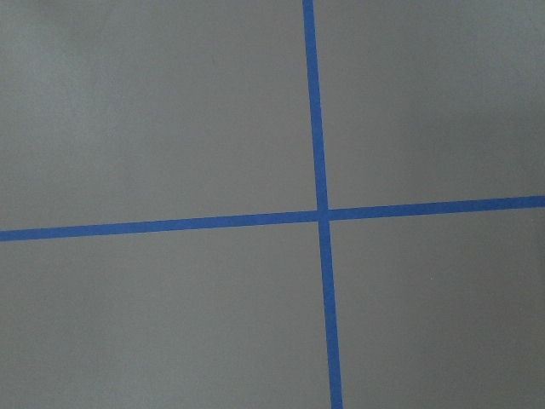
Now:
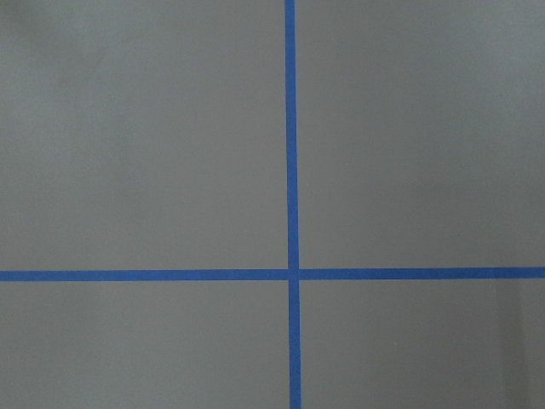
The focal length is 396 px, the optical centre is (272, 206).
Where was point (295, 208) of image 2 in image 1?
[322, 147]
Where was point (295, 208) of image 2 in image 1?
[321, 147]
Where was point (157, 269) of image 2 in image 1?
[184, 218]
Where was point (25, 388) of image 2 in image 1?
[58, 344]
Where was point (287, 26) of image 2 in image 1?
out of view
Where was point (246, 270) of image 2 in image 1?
[274, 214]
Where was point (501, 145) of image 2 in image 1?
[532, 70]
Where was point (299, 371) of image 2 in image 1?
[334, 312]
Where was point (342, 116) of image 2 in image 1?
[365, 49]
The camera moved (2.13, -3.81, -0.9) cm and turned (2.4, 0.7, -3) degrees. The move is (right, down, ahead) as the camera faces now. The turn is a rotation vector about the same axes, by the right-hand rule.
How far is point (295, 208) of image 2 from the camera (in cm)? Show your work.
Same point in image 1: (322, 147)
Lens distortion: small
Corrected for the turn = (322, 147) rotated by (-2.4, -0.7, 3) degrees = (319, 166)
Shift in y = 166 - 208 = -42 px
Pixels from centre = 166 - 206 = -40 px
Depth = (focal length * move down - pixels from centre * move ahead) / shift = (396 * (-3.81) - (-40) * (-0.9)) / (-42) = (-1508.76 - 36) / (-42) = -1544.76 / (-42) = 36.8 cm
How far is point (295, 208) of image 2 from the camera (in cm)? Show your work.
Same point in image 1: (321, 147)
Lens distortion: small
Corrected for the turn = (321, 147) rotated by (-2.4, -0.7, 3) degrees = (318, 166)
Shift in y = 166 - 208 = -42 px
Pixels from centre = 166 - 206 = -40 px
Depth = (focal length * move down - pixels from centre * move ahead) / shift = (396 * (-3.81) - (-40) * (-0.9)) / (-42) = (-1508.76 - 36) / (-42) = -1544.76 / (-42) = 36.8 cm
